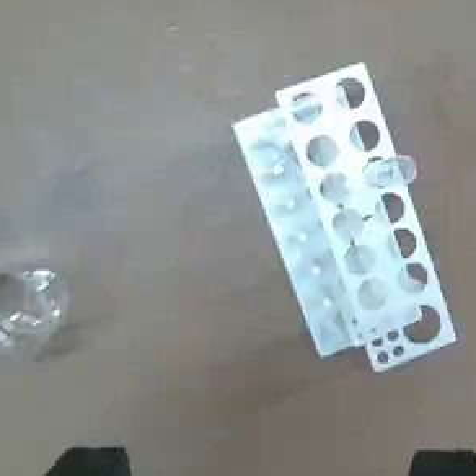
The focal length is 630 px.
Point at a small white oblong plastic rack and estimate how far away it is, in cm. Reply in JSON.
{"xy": [369, 294], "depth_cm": 47.2}
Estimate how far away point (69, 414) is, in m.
0.53
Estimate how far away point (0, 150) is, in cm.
50.9
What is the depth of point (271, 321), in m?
0.56
